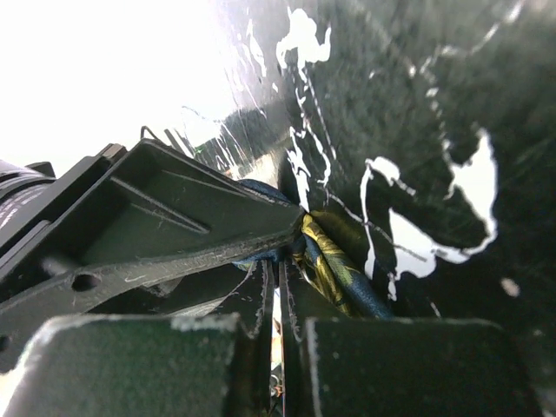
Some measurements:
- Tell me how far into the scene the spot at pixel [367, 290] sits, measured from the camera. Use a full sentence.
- From the lens, the spot at pixel [367, 290] is about 0.107 metres away.
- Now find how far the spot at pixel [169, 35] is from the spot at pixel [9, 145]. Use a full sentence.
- The distance of the spot at pixel [9, 145] from the spot at pixel [169, 35] is about 0.687 metres.
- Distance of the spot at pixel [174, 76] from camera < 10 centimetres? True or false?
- False.
